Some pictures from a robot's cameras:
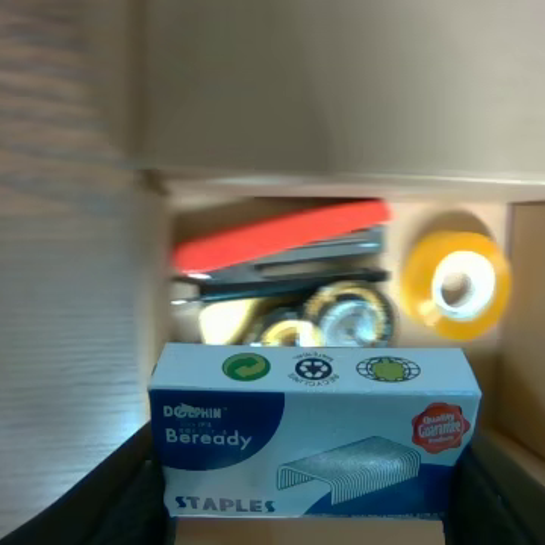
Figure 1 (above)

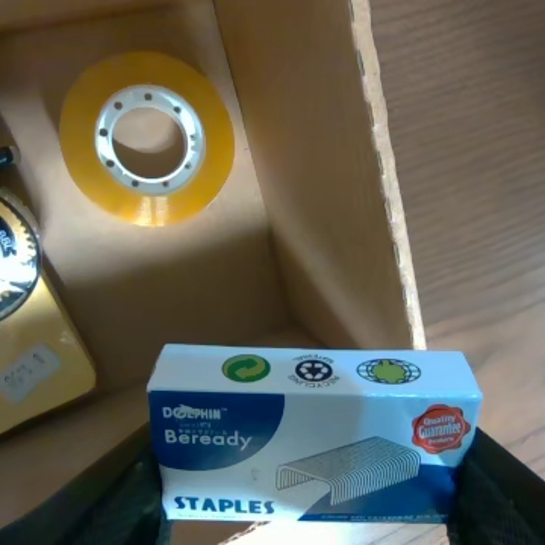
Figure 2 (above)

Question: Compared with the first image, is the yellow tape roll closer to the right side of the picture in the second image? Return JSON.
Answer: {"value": "no"}

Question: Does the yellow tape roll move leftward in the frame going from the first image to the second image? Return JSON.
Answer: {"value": "yes"}

